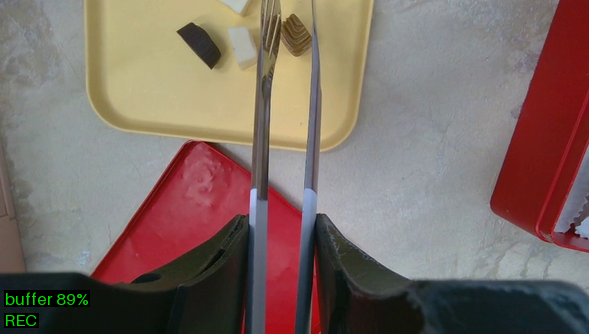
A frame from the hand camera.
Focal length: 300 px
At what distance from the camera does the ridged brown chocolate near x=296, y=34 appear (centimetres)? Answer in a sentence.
The distance between the lens and the ridged brown chocolate near x=296, y=34 is 21.8 cm.
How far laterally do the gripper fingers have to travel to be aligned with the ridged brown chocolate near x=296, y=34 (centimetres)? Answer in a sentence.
Compared with the fingertips, the ridged brown chocolate near x=296, y=34 sits off to the side by 0.6 cm right.
